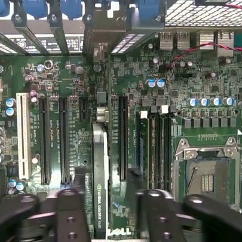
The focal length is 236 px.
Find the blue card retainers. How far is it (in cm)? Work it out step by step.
Pixel: (37, 3)
Edges: (23, 6), (45, 2)
Size in the image = sqrt((45 - 23)**2 + (6 - 2)**2) = 22 px
True size ~ 1.1 cm
Distance from the camera = focal length * true size / size in the image = 236 * 1.1 / 22 = 11.8 cm
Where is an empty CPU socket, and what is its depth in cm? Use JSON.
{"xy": [207, 177], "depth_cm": 25.9}
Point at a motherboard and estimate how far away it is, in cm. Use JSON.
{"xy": [85, 110], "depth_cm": 24.5}
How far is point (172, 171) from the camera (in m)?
0.256
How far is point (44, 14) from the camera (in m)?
0.129
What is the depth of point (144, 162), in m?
0.253
